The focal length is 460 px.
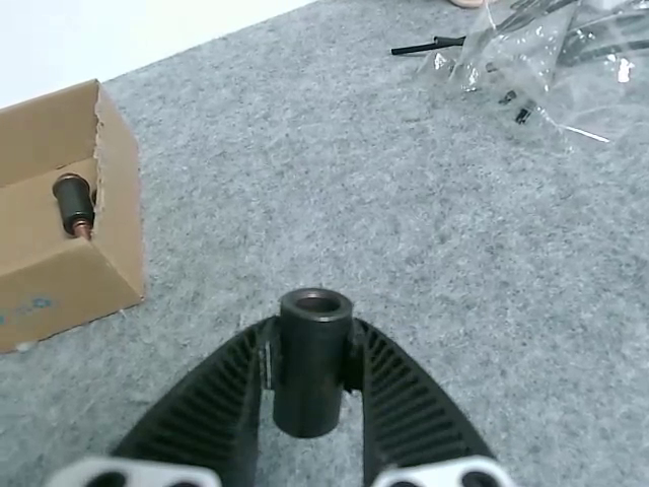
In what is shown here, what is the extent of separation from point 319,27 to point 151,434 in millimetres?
383

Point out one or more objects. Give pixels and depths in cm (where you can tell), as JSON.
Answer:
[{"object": "black sleeve", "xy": [312, 366], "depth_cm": 12.1}, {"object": "black cable", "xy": [450, 43]}]

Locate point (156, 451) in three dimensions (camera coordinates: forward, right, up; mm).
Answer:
(78, -30, -35)

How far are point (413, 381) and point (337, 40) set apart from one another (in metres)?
0.339

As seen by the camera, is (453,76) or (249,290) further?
(453,76)

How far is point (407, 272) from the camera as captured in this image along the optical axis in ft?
0.729

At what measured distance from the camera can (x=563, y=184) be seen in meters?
0.241

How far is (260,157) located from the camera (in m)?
0.297

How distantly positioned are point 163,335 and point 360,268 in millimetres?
102

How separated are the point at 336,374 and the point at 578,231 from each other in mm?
157

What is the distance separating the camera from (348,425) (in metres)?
0.182

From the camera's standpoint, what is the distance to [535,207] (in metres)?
0.234

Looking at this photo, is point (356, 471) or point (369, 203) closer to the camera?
point (356, 471)

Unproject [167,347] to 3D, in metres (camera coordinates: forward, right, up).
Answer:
(0.219, -0.080, -0.049)

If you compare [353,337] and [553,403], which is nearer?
[353,337]

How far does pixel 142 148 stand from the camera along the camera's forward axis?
1.071ft

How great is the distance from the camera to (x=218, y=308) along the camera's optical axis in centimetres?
22.8

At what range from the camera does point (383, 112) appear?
0.306 metres
